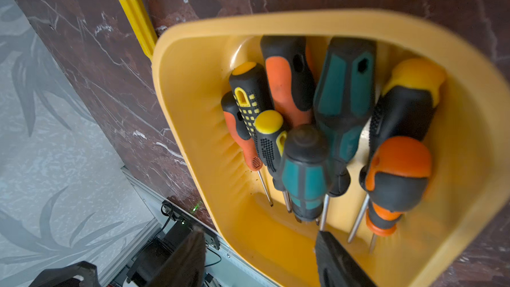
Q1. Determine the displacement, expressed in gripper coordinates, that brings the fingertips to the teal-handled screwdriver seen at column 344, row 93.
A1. right 42 millimeters / up 59 millimeters / forward 32 millimeters

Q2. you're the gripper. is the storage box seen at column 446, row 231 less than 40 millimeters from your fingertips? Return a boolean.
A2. false

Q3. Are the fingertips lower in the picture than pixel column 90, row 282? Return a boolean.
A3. false

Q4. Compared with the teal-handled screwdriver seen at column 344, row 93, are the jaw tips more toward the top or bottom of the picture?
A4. bottom

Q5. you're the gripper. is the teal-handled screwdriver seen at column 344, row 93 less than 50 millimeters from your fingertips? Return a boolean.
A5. false

